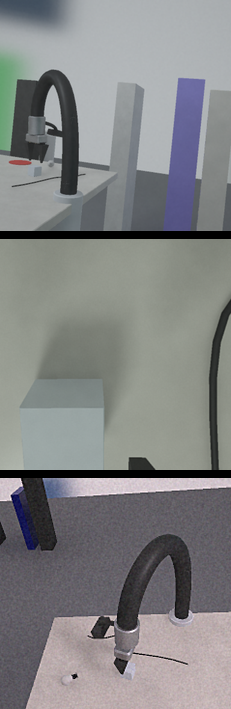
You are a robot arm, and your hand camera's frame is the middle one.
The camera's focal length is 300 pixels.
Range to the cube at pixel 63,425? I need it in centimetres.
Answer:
12.9 cm from the camera.
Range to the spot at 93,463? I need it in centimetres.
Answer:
13.5 cm from the camera.
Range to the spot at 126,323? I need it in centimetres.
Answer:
15.7 cm from the camera.
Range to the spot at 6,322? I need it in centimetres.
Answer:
15.3 cm from the camera.
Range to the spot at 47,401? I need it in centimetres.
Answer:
13.3 cm from the camera.
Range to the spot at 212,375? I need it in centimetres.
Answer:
16.3 cm from the camera.
